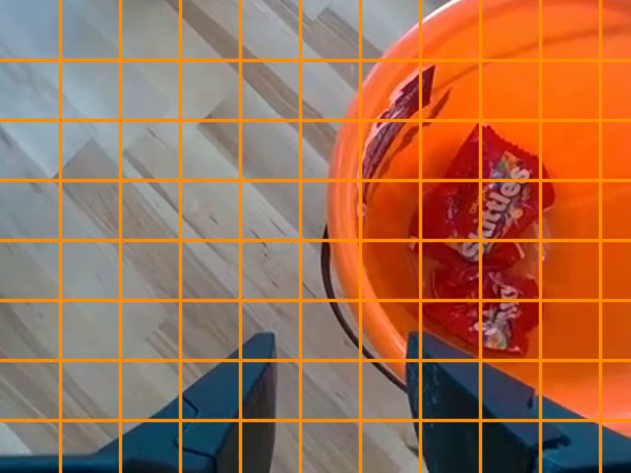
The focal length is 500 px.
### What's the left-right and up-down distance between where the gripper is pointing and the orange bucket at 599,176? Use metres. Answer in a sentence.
The end effector points straight at the orange bucket at 599,176 after shifting 0.142 m right and 0.010 m up.

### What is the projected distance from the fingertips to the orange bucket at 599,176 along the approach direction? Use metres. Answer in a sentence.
Moving straight along its axis, the tool tip reaches the level of the orange bucket at 599,176 after 0.159 m.

